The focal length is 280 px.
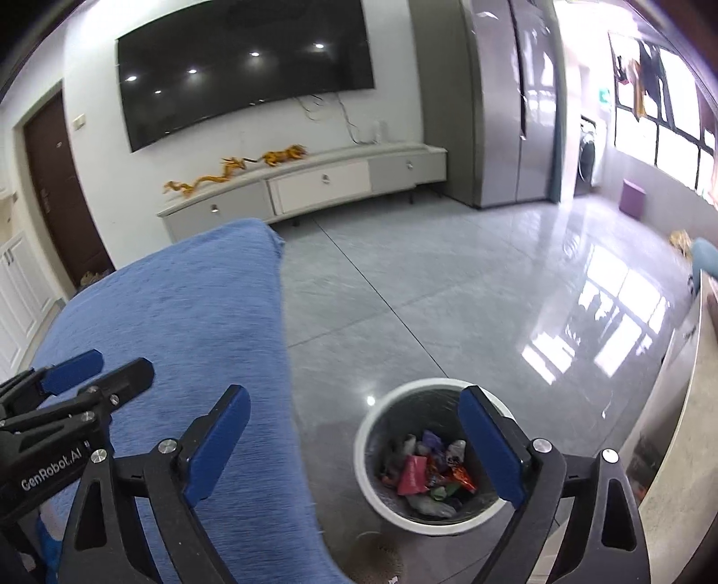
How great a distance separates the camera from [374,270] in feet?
3.858

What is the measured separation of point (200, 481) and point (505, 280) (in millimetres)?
1203

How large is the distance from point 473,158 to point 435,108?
485 millimetres

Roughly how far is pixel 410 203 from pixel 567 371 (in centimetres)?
145.5

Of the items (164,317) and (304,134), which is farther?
(304,134)

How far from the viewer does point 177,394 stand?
206mm

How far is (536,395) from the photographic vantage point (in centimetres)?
63.9

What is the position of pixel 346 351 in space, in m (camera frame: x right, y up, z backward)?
(-0.026, -0.118, -0.853)

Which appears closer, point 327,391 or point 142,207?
point 327,391

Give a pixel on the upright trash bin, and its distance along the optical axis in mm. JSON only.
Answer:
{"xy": [373, 485], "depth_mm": 328}

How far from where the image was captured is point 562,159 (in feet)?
4.820

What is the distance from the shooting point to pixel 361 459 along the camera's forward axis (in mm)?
346

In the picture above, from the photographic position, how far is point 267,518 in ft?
0.424

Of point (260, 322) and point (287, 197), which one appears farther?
point (287, 197)

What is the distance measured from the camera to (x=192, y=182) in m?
1.351

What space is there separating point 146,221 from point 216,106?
847 mm

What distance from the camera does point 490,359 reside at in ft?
2.492

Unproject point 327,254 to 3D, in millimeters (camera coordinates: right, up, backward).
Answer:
(-132, 287, -1326)
